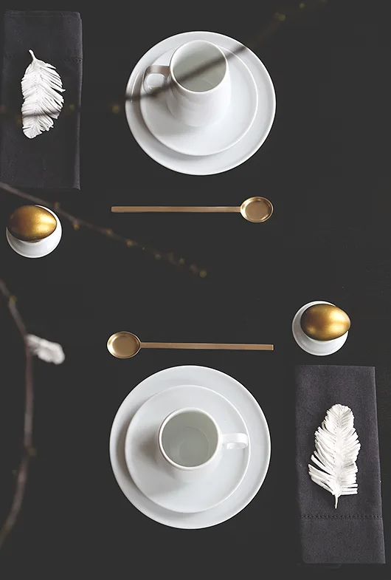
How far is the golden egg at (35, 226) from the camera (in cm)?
93.9
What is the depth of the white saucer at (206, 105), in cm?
100.5
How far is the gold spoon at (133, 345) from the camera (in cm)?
97.9
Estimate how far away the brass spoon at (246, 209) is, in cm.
102.1
